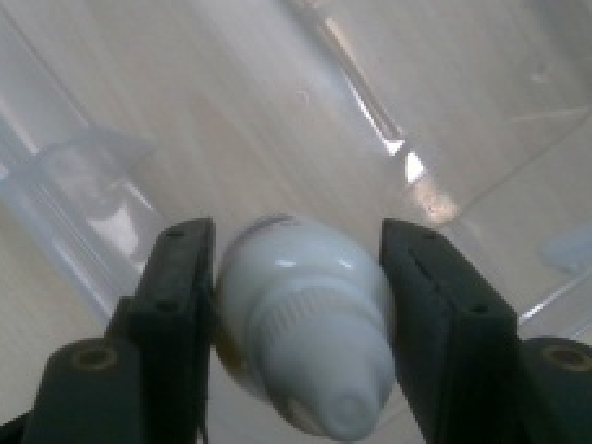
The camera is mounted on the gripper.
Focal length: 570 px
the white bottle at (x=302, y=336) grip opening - 27 millimetres
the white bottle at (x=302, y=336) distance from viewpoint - 76 millimetres
